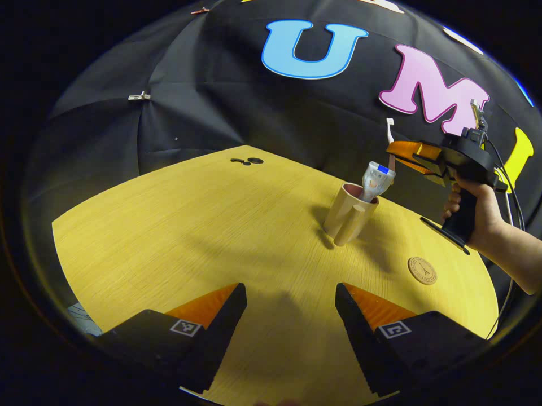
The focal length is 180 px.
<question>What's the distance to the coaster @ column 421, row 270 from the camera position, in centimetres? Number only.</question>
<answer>25.2</answer>
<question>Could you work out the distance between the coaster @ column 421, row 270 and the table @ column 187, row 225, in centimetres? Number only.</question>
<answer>46.5</answer>
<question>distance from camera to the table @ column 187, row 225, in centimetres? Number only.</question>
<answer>27.9</answer>
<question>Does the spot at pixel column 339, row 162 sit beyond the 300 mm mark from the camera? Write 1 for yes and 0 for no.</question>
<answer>1</answer>
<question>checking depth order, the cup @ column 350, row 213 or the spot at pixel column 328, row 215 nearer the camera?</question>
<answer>cup @ column 350, row 213</answer>
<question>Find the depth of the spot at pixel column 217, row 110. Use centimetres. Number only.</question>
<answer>61.1</answer>
